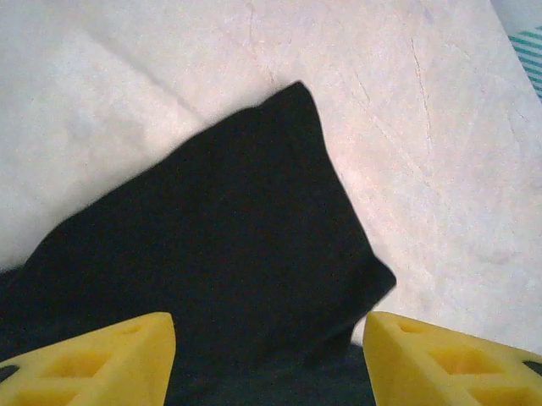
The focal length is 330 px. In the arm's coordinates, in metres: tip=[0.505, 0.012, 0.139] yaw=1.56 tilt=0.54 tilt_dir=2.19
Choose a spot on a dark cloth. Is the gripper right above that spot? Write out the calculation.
Dark cloth: pixel (238, 237)
Where the gripper would land: (182, 240)
Gap right in the image ~ 0.034 m
Gap up in the image ~ -0.003 m
Image right, in the arm's axes = (cos(yaw), sin(yaw)) = (cos(1.56), sin(1.56)) = (0.011, 1.000)
Image up, in the arm's axes = (-sin(yaw), cos(yaw)) = (-1.000, 0.011)
Move = gap right * image right + gap up * image up = 0.034 * (0.011, 1.000) + (-0.003) * (-1.000, 0.011) = (0.003, 0.034) m
Target = tip + move = (0.505, 0.012) + (0.003, 0.034) = (0.508, 0.046) m
Length of the move = sqrt(0.003**2 + 0.034**2) = 0.034 m
Lined up (within 0.02 m)? 0.034 >= 0.02, so no
